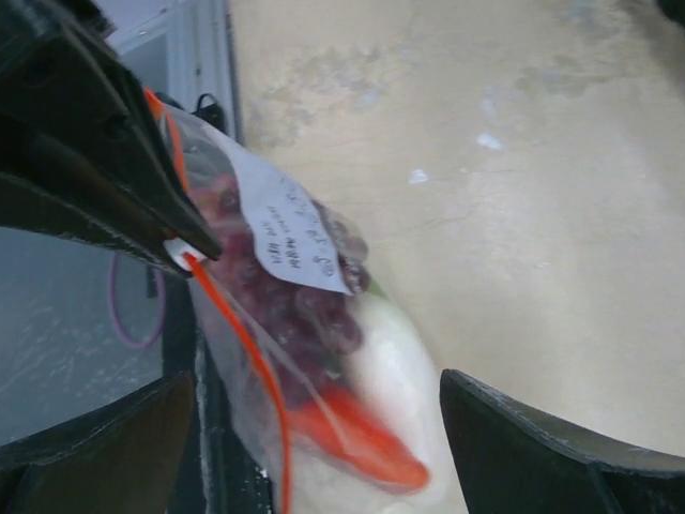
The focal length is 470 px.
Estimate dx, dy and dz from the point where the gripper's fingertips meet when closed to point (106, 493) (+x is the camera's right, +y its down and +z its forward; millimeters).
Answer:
(-33, 5, -65)

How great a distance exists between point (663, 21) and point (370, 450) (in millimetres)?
428

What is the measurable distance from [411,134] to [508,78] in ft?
0.331

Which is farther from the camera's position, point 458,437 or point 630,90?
point 630,90

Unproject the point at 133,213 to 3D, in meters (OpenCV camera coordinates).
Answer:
(-0.071, -0.015, 0.154)

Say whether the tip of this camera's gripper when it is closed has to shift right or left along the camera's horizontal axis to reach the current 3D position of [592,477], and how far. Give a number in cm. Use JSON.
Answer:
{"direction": "right", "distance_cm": 4.4}

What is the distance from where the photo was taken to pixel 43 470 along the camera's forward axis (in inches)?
2.42

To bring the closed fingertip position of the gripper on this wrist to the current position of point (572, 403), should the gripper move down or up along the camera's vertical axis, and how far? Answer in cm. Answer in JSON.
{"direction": "down", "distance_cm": 7.2}

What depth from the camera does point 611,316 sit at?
1.182ft

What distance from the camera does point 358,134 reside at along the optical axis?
0.482 metres

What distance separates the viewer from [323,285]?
0.232 meters

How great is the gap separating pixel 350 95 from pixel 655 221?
30.4 cm

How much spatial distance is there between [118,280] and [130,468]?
1.639 ft

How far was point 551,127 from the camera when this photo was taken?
1.360ft

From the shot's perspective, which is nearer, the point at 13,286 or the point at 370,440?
the point at 370,440

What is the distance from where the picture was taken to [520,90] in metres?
0.434

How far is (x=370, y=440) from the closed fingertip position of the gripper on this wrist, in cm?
11.3

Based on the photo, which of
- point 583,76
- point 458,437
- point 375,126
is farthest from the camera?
point 375,126

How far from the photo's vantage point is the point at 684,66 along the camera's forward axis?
0.390 metres

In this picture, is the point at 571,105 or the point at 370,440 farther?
the point at 571,105

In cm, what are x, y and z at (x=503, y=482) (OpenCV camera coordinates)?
(3.2, 4.5, 9.3)

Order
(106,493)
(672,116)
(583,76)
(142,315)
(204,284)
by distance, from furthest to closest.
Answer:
(142,315)
(583,76)
(672,116)
(204,284)
(106,493)

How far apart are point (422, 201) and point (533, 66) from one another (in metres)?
0.160

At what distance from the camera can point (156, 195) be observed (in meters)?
0.150

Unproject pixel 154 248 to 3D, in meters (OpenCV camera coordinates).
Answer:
(-0.069, -0.003, 0.167)

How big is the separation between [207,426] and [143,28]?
1.816 feet

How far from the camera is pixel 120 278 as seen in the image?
0.536 metres
